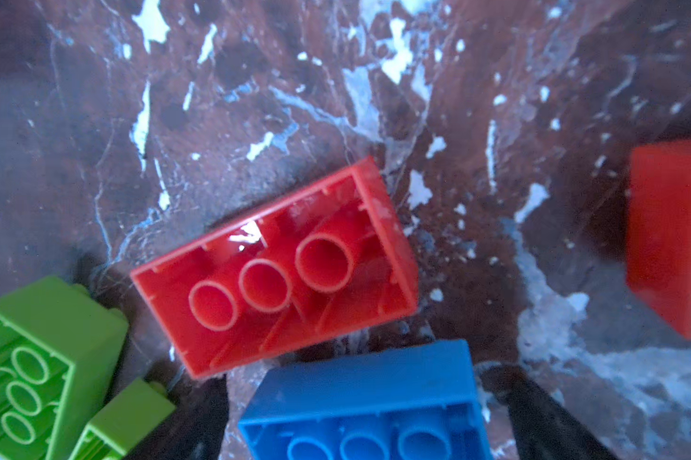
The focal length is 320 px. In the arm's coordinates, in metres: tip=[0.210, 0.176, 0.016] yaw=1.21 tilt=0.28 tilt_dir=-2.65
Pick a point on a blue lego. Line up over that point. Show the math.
Blue lego: at (371, 423)
Going straight down, the gripper lands at: (360, 394)
Error right in the picture ≈ 0.005 m
Error up in the picture ≈ 0.005 m, after correcting for the viewing angle (in raw pixels, the point is below the landing spot)
Picture right, in the arm's axes = (cos(yaw), sin(yaw)) = (cos(1.21), sin(1.21)) = (0.353, 0.936)
Picture up, in the arm's axes = (-sin(yaw), cos(yaw)) = (-0.936, 0.353)
Move = error right × picture right + error up × picture up = 0.005 × (0.353, 0.936) + 0.005 × (-0.936, 0.353) = (-0.003, 0.006) m
New position = tip + move = (0.210, 0.176) + (-0.003, 0.006) = (0.207, 0.182) m
Length of the move = √((-0.003)² + 0.006²) = 0.007 m
Lined up before the move (within 0.02 m)? 0.007 < 0.02, so yes
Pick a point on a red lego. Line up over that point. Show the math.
Red lego: at (305, 272)
Going straight down, the gripper lands at: (360, 394)
Error right in the picture ≈ -0.010 m
Error up in the picture ≈ 0.043 m
Picture right, in the arm's axes = (cos(yaw), sin(yaw)) = (cos(1.21), sin(1.21)) = (0.353, 0.936)
Picture up, in the arm's axes = (-sin(yaw), cos(yaw)) = (-0.936, 0.353)
Move = error right × picture right + error up × picture up = -0.010 × (0.353, 0.936) + 0.043 × (-0.936, 0.353) = (-0.044, 0.006) m
New position = tip + move = (0.210, 0.176) + (-0.044, 0.006) = (0.166, 0.182) m
Length of the move = √((-0.044)² + 0.006²) = 0.044 m
Lined up before the move (within 0.02 m)? 0.044 ≥ 0.02, so no
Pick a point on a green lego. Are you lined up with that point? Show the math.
Green lego: at (52, 338)
Going straight down, the gripper lands at: (360, 394)
Error right in the picture ≈ -0.093 m
Error up in the picture ≈ 0.013 m
Picture right, in the arm's axes = (cos(yaw), sin(yaw)) = (cos(1.21), sin(1.21)) = (0.353, 0.936)
Picture up, in the arm's axes = (-sin(yaw), cos(yaw)) = (-0.936, 0.353)
Move = error right × picture right + error up × picture up = -0.093 × (0.353, 0.936) + 0.013 × (-0.936, 0.353) = (-0.045, -0.082) m
New position = tip + move = (0.210, 0.176) + (-0.045, -0.082) = (0.165, 0.094) m
Length of the move = √((-0.045)² + (-0.082)²) = 0.094 m
Lined up (within 0.02 m)? 0.094 ≥ 0.02, so no
